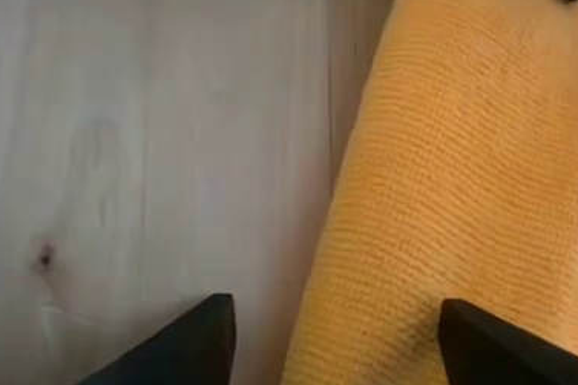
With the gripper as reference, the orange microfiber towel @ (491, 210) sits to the right.
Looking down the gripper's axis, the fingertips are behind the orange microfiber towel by 23mm.
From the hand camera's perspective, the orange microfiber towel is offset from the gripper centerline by 18mm up.
